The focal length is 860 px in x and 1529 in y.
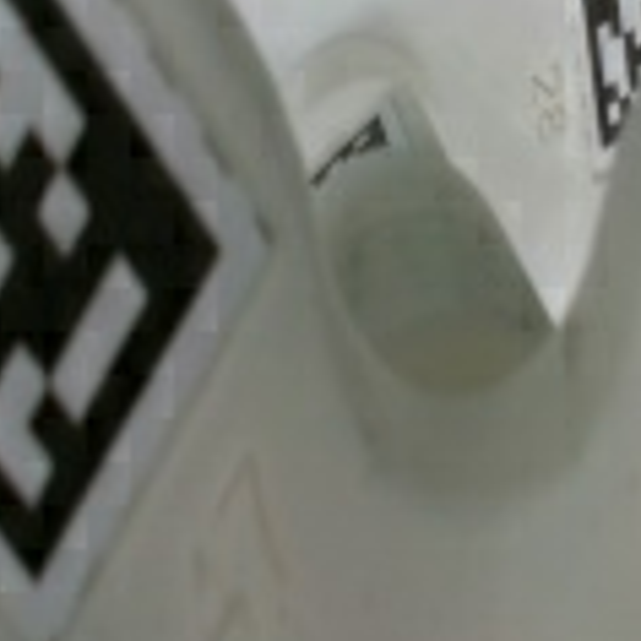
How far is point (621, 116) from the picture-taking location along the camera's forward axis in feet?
0.578

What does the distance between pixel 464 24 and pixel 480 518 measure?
0.115 metres

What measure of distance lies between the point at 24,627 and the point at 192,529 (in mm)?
13

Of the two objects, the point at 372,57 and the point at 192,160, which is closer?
the point at 192,160

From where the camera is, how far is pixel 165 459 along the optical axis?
63 millimetres

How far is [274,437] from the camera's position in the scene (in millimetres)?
63

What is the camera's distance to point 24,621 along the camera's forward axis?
65 mm

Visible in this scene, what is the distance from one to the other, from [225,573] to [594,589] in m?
0.029

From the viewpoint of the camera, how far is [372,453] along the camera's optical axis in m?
0.066

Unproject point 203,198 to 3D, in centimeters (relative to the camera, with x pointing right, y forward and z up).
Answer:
(-0.8, 5.9, 0.5)

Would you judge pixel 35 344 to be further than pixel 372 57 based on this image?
No

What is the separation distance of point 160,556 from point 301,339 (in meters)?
0.014

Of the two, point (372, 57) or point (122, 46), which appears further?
point (372, 57)

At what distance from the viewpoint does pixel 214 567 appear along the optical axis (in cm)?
6.6

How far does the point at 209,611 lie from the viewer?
2.62 inches

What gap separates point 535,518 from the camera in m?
0.066

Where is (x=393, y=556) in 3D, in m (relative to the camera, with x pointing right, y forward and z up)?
(0.006, 0.066, -0.010)

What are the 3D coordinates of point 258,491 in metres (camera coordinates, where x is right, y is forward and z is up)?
(-0.005, 0.064, -0.007)

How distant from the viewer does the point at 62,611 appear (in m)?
0.065
